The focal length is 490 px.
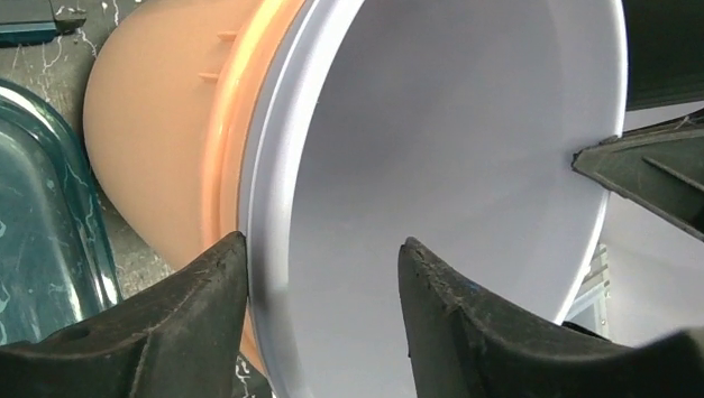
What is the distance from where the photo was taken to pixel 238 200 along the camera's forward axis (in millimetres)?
142

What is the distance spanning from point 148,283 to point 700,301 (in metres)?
0.761

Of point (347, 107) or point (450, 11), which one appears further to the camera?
point (347, 107)

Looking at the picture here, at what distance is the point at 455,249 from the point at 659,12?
32.3 centimetres

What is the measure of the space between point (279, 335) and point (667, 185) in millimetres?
244

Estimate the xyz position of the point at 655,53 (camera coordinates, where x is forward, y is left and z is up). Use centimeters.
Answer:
(45.5, -28.2, 13.6)

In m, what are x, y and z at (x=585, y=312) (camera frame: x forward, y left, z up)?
(0.807, -0.378, -0.183)

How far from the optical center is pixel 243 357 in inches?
18.19

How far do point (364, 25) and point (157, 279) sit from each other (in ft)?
0.915

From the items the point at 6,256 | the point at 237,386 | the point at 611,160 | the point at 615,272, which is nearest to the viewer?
the point at 611,160

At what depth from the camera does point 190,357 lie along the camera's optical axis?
0.278ft

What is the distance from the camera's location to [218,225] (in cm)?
15.6

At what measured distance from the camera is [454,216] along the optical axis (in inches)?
11.99

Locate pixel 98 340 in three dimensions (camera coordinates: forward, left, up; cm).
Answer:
(6.6, 3.5, -1.9)

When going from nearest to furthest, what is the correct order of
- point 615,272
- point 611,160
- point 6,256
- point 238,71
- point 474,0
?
point 238,71
point 474,0
point 611,160
point 6,256
point 615,272

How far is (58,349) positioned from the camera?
6.5 cm

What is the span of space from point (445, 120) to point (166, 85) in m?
0.170

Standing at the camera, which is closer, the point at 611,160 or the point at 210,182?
the point at 210,182

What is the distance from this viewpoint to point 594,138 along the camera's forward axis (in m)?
0.287

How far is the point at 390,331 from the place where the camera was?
25.3 cm

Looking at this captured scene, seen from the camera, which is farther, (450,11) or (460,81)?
(460,81)

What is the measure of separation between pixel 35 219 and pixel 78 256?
0.035 meters

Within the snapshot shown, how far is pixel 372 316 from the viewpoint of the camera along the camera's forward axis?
258mm
